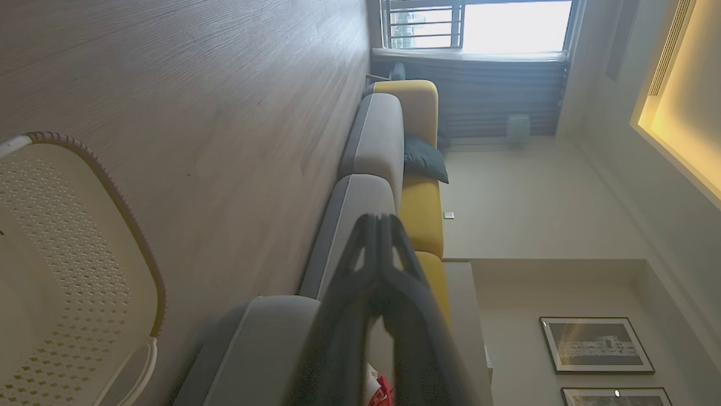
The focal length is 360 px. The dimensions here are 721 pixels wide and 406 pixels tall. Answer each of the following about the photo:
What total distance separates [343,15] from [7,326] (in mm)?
2379

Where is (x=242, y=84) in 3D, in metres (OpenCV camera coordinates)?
(-0.338, -0.339, 1.023)

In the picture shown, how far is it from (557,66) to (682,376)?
117.06 inches

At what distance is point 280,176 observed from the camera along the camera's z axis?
4.255ft

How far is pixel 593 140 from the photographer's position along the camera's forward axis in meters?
3.823

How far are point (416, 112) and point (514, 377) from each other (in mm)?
2162

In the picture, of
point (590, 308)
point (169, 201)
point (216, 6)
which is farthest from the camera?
point (590, 308)

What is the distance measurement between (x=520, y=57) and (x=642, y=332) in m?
2.771

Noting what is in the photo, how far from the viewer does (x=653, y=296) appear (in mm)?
2646

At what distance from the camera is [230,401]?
66.1 cm

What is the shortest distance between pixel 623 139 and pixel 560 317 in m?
1.920

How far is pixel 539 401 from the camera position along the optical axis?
2379 millimetres

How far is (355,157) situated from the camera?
2.095m

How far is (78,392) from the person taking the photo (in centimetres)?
43.1

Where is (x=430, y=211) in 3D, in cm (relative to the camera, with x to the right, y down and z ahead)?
(49.5, 5.5, 253.6)

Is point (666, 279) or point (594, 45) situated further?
point (594, 45)

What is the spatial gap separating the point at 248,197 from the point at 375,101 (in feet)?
6.138

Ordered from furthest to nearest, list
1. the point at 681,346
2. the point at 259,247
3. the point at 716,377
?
the point at 681,346
the point at 716,377
the point at 259,247

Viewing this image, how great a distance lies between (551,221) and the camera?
2.970 m

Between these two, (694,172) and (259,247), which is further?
(694,172)

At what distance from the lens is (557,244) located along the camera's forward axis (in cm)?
276.7

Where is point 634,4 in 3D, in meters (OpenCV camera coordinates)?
(2.649, -1.921, 3.078)

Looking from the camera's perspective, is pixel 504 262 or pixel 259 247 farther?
pixel 504 262
